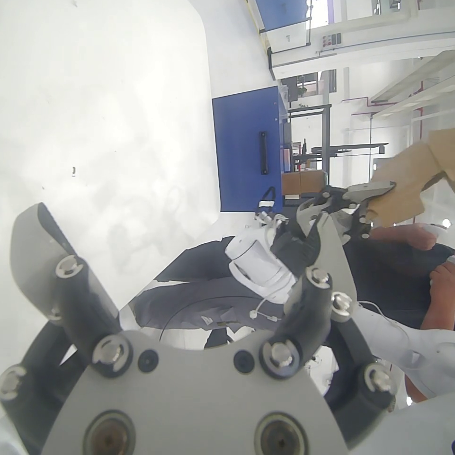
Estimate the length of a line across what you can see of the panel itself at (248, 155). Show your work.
Physical size ≈ 38.4 cm
Endpoints: (245, 92), (252, 210)
Size in the image = √((252 − 245)² + (210 − 92)²) = 118 px
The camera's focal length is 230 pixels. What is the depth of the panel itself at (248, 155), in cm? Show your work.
Depth = focal length × physical size / size in the image = 230 × 38.4 / 118 = 74.8 cm
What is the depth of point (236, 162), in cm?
74.8
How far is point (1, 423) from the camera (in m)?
0.182
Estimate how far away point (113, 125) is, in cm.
32.8
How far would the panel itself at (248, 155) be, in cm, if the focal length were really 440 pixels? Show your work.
Depth = focal length × physical size / size in the image = 440 × 38.4 / 118 = 143.2 cm
